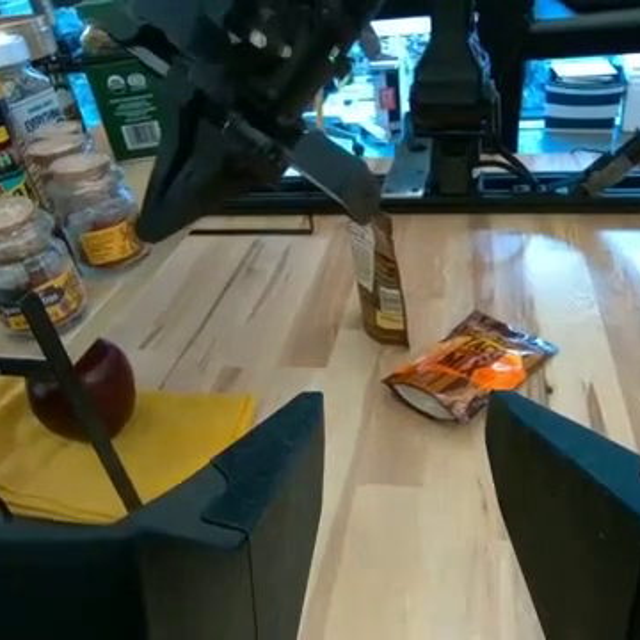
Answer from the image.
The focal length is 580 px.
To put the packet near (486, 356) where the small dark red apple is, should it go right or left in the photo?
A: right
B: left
B: left
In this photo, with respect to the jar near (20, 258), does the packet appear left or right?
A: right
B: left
A: right
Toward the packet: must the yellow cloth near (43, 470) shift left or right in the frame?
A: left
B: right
B: right
